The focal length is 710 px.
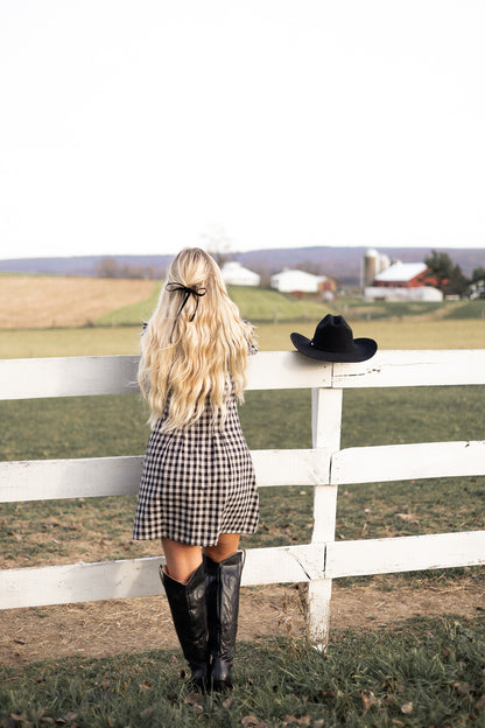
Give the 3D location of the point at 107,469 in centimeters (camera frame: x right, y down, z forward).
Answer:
(-68, 53, 362)

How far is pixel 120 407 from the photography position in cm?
1673

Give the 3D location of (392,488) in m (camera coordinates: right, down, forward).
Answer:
(1.74, 1.44, 8.30)

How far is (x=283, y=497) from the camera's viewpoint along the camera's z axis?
26.1 feet

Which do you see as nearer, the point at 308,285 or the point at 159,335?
the point at 159,335

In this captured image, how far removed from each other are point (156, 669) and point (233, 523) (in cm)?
108

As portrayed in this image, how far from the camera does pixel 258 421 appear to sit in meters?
14.1

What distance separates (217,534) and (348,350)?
116cm

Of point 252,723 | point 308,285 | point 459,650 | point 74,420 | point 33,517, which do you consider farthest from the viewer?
point 308,285

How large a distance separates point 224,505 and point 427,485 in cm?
554

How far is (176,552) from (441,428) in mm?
10250

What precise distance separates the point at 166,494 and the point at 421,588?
274 cm

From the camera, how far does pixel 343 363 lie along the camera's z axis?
370 centimetres

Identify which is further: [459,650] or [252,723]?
[459,650]

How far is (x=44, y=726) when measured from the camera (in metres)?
2.85

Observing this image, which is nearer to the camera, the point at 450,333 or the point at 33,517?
the point at 33,517

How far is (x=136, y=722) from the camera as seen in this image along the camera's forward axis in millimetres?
2854

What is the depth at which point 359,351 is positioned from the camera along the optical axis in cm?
371

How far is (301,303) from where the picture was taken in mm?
58219

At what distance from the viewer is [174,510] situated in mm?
3172

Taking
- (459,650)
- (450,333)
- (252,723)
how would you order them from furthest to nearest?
(450,333)
(459,650)
(252,723)

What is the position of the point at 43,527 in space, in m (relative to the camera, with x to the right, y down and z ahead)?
(-1.87, 1.54, 6.73)

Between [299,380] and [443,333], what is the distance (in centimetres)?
4071
